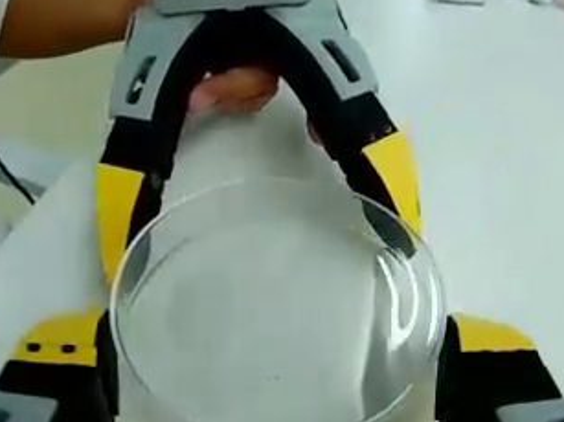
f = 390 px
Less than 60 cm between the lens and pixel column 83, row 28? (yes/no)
yes
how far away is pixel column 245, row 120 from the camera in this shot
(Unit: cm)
23.5 cm
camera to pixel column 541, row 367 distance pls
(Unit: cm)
7.3 cm
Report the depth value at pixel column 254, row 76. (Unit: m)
0.192 m
